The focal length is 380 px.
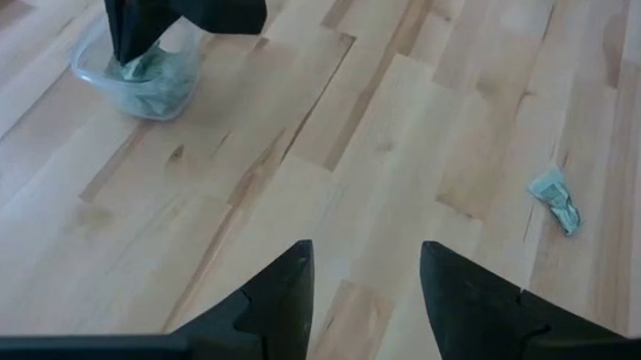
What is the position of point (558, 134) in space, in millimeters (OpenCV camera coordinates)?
(223, -43, 347)

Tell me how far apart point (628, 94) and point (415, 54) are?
0.720ft

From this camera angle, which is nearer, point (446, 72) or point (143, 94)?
point (143, 94)

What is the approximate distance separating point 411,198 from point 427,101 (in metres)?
0.10

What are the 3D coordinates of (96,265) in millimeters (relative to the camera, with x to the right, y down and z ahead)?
(-165, 63, 283)

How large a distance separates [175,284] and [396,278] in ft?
0.53

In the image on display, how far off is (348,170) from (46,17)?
348mm

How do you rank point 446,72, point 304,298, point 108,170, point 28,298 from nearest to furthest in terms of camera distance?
point 304,298 < point 28,298 < point 108,170 < point 446,72

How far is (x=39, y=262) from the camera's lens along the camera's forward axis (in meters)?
0.28

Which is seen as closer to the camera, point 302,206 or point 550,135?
point 302,206

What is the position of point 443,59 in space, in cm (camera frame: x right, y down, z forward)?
(12.6, -12.3, 38.7)

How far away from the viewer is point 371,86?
36.8cm

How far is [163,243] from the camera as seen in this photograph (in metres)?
0.29

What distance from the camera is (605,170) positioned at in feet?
1.08

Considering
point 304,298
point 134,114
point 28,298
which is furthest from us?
point 134,114

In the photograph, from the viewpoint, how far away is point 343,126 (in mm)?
345

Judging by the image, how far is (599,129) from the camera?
0.35m

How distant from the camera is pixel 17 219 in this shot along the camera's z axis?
298 mm

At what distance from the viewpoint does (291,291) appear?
7.4 centimetres

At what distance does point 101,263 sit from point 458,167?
0.969 feet

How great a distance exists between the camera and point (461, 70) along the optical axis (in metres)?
0.38
